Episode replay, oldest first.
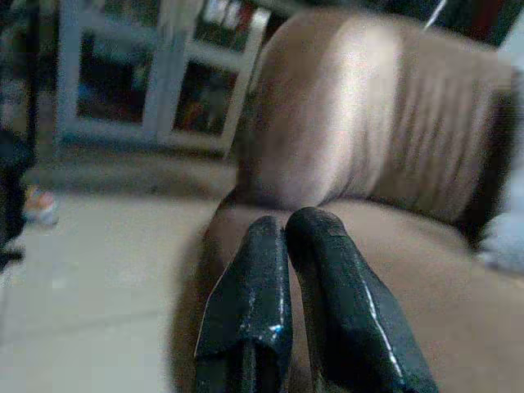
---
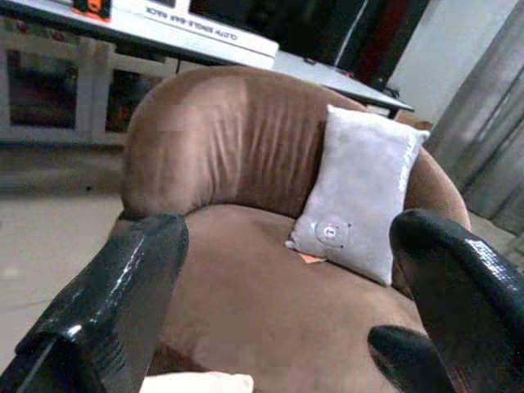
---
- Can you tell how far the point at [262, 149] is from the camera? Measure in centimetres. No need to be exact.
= 93
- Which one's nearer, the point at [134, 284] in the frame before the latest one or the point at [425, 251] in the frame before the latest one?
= point at [425, 251] in the frame before the latest one
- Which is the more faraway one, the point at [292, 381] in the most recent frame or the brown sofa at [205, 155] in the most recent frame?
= brown sofa at [205, 155] in the most recent frame
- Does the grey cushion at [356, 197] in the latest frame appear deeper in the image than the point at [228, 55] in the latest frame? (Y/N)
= N
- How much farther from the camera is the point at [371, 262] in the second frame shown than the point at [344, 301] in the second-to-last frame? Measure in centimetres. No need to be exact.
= 76
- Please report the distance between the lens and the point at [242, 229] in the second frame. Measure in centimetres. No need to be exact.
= 85
